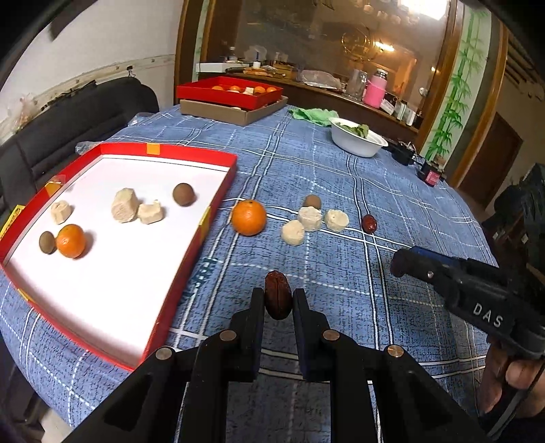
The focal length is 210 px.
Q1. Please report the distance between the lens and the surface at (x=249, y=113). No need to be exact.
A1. It's roughly 40 centimetres from the lens.

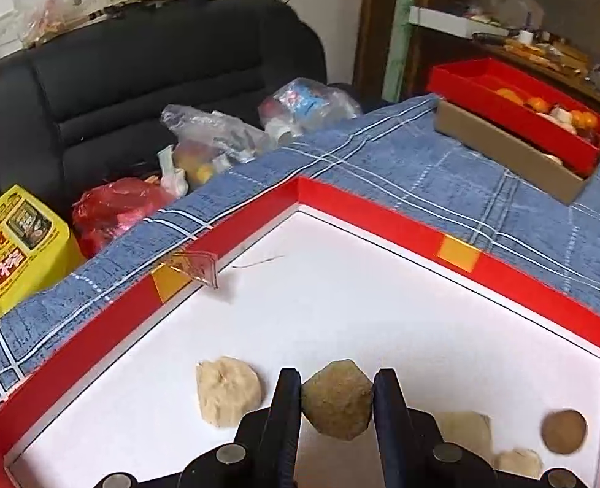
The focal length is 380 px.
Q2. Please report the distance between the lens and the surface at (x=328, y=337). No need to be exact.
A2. It's roughly 19 centimetres from the lens.

